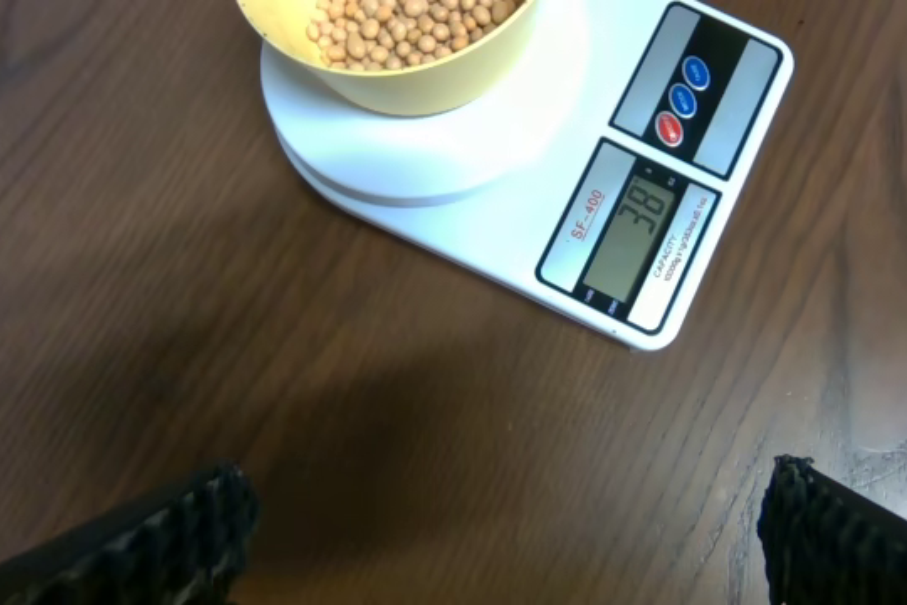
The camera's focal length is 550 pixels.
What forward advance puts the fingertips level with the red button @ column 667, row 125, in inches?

6.7

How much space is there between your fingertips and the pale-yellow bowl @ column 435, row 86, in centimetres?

14.5

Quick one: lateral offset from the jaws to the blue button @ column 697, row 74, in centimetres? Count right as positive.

+8.0

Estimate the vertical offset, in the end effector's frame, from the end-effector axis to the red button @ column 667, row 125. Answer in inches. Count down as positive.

-1.5

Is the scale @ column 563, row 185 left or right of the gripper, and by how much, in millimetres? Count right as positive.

+21

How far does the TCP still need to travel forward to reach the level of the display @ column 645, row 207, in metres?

0.148

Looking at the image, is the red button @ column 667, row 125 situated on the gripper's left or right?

right

